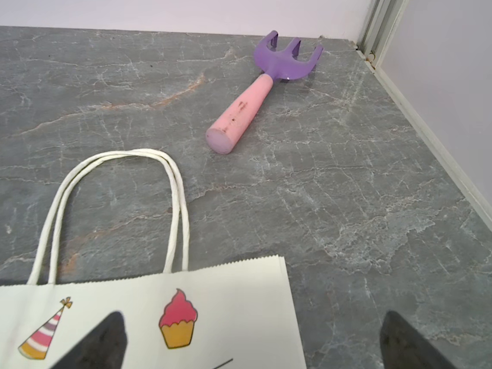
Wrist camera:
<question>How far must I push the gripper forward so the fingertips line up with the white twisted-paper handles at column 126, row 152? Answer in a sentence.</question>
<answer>Ignoring sideways offset, the white twisted-paper handles at column 126, row 152 is ahead of the fingertips along the gripper's pointing direction by 0.16 metres.</answer>
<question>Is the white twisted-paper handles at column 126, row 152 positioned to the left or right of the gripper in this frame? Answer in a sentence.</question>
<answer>Measured against the claw, the white twisted-paper handles at column 126, row 152 lies left.</answer>
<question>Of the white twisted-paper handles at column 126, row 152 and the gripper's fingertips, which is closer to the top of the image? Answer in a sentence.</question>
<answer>The white twisted-paper handles at column 126, row 152 is nearer the top of the image than the gripper's fingertips.</answer>
